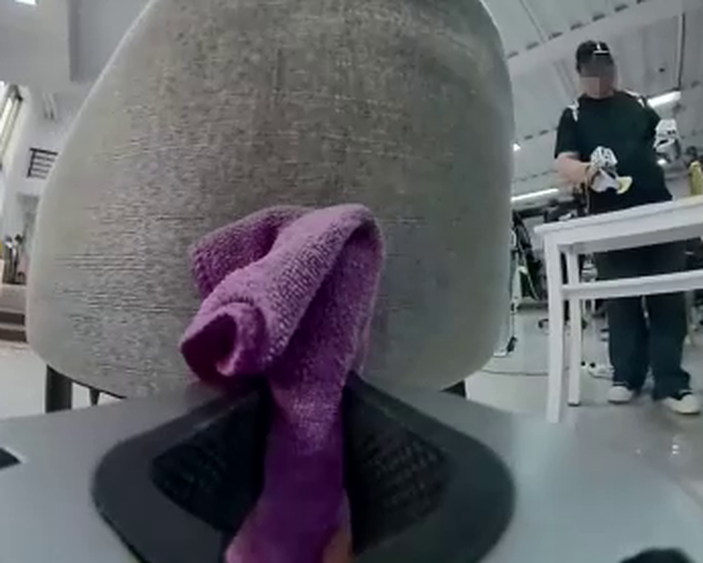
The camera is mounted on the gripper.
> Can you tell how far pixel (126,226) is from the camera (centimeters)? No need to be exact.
12 centimeters from the camera.
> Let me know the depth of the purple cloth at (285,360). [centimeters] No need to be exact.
Approximately 9 centimeters.
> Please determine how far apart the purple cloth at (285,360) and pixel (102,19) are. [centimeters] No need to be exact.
It comes to 357 centimeters.
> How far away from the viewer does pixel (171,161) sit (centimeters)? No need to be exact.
Somewhere near 12 centimeters.
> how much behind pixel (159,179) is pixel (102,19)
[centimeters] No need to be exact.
By about 147 centimeters.
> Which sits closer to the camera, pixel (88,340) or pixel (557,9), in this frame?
Pixel (88,340) is in front.
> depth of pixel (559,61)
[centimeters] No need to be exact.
It's about 233 centimeters away.
